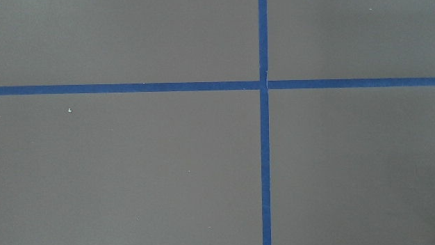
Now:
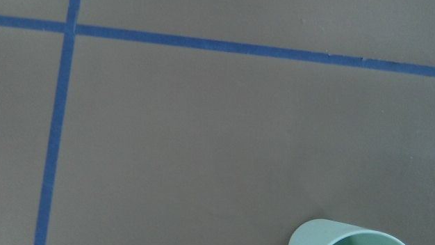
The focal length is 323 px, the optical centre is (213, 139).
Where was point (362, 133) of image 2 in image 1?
out of view
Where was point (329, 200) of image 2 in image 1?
out of view
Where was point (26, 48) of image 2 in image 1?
[233, 106]
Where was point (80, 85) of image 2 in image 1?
[279, 128]
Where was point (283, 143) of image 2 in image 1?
out of view
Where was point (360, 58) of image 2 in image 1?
out of view
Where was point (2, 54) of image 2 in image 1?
[217, 114]
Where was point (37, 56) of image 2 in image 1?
[243, 111]
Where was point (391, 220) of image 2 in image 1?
out of view
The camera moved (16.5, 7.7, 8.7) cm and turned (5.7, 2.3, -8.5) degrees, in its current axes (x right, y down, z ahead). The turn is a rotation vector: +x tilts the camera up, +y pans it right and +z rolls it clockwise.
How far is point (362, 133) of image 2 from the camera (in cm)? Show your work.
Same point in image 1: out of view, so can't triangulate
Estimated depth: about 28.3 cm
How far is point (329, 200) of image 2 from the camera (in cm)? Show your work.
Same point in image 1: out of view, so can't triangulate
Estimated depth: about 27.8 cm
